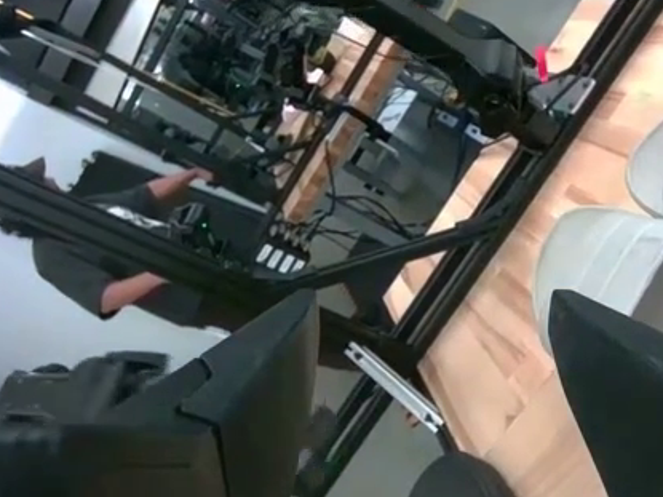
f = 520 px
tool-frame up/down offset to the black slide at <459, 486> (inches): down: 9
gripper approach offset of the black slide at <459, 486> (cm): 16
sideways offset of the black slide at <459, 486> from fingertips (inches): right: 1
